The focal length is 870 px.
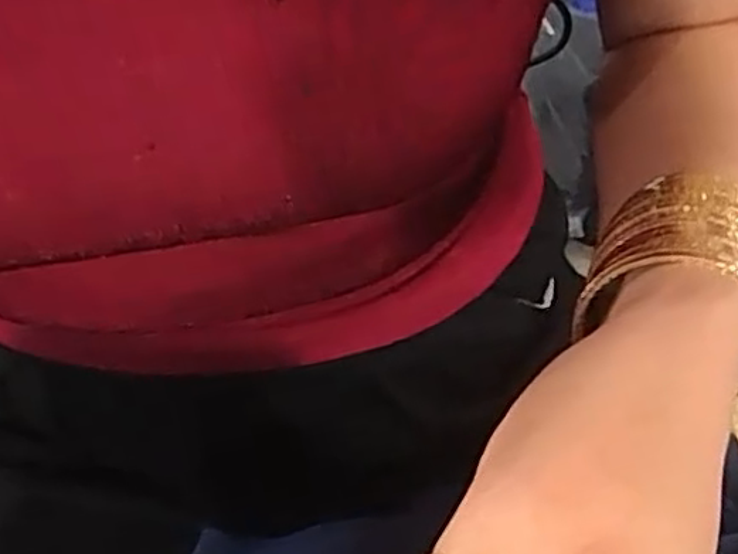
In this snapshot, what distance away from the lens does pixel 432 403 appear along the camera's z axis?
0.415 m

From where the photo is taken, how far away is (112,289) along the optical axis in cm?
33.0

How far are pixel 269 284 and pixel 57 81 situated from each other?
13.6 centimetres

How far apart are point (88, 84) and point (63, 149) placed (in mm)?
18

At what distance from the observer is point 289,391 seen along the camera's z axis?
1.385 feet

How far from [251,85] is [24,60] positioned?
4.9cm

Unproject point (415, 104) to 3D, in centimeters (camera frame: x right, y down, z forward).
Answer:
(1.4, -4.4, 24.4)

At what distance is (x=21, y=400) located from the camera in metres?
0.423

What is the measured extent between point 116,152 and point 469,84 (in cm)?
9.3

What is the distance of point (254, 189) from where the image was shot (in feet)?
0.802

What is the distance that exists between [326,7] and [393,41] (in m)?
0.019

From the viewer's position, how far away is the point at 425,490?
409 mm

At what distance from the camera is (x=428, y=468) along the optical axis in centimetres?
40.9

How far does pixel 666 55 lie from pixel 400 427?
0.663 feet

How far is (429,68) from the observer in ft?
0.785

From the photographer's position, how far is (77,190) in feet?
0.783

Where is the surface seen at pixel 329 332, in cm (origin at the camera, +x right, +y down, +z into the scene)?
(-1.6, 2.7, 40.5)

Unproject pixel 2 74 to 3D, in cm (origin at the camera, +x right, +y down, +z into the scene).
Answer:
(-8.1, -4.3, 22.2)
